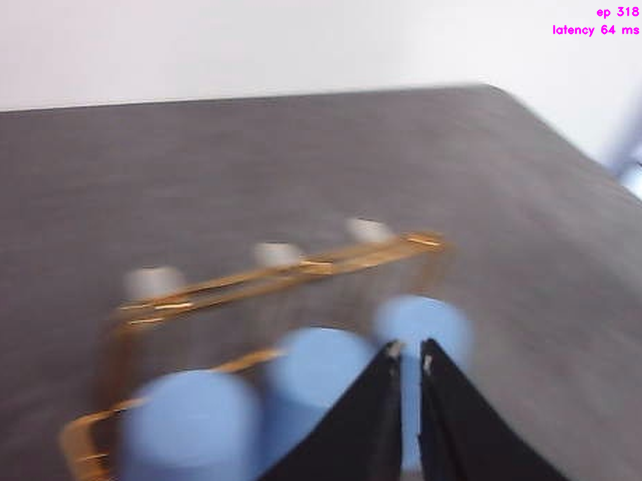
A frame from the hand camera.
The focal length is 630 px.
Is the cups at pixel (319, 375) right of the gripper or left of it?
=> left
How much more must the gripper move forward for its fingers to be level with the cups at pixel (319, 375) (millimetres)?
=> 211mm
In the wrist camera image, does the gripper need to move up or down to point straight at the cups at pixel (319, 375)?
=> down
